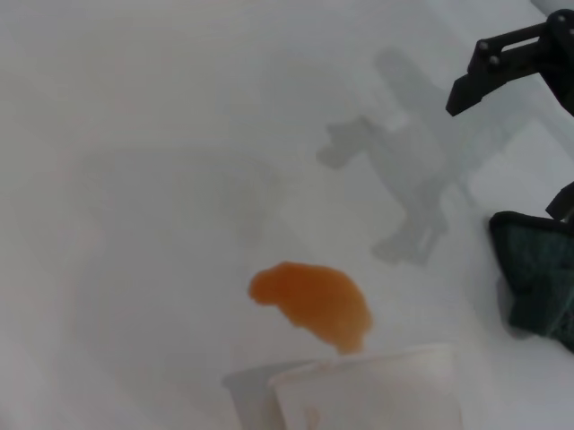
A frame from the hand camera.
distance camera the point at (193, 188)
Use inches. 10.5 inches
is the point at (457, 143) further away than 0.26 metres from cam yes
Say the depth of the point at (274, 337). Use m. 0.245 metres
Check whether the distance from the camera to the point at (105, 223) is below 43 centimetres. yes
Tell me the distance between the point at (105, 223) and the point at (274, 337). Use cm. 8.9 centimetres
